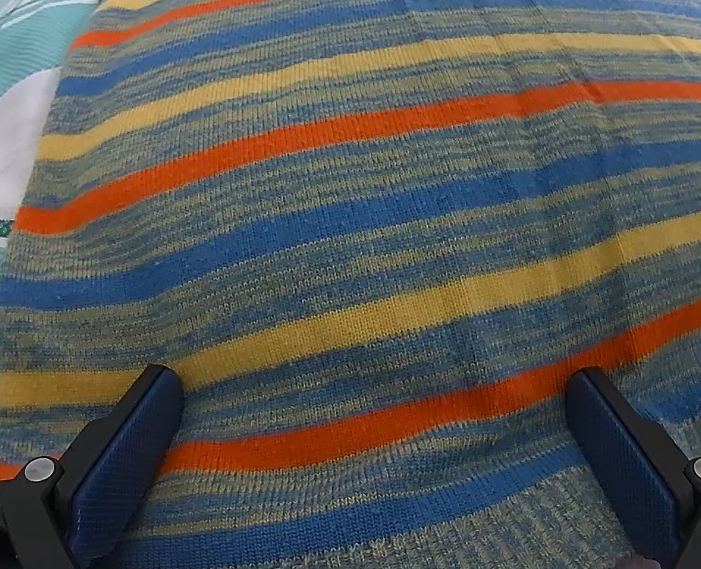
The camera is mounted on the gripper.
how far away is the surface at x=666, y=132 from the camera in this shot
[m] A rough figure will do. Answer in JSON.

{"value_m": 0.11}

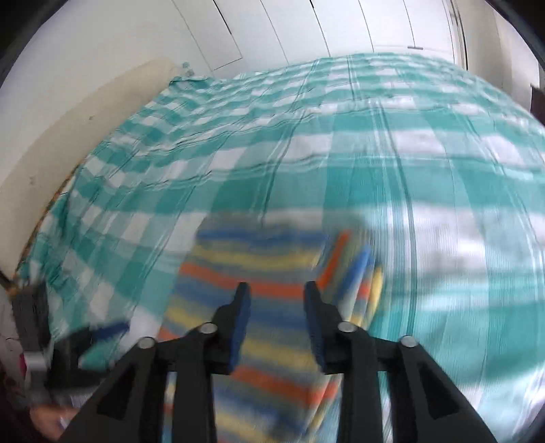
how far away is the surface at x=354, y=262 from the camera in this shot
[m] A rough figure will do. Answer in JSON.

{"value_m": 0.17}

